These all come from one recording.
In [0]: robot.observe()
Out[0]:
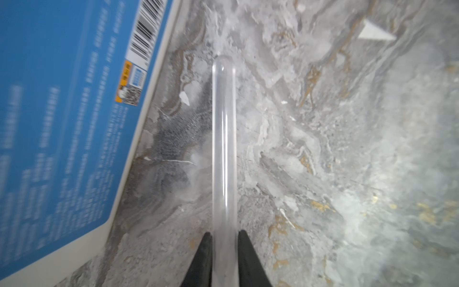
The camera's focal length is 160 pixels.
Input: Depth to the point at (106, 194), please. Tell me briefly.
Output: Depth: 13 cm.
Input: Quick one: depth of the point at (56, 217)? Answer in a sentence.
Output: It's about 10 cm away.
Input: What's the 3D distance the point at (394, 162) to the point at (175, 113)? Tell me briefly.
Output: Roughly 15 cm.
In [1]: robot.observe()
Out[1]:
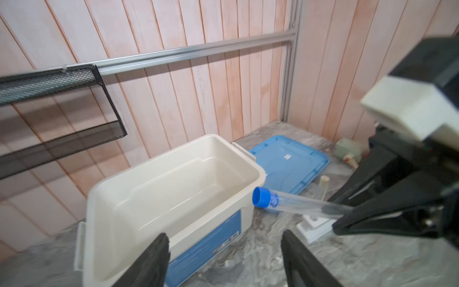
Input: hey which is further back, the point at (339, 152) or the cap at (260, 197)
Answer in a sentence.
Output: I'd go with the point at (339, 152).
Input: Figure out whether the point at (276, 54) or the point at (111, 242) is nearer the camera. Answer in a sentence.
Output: That's the point at (111, 242).
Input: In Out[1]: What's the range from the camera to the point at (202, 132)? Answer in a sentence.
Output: That's 65 cm.
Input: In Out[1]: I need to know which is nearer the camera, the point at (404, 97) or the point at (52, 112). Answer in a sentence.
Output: The point at (404, 97) is nearer the lens.
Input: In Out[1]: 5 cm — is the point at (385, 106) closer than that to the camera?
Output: nope
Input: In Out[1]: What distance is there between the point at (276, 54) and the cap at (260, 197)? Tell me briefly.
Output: Close to 76 cm.
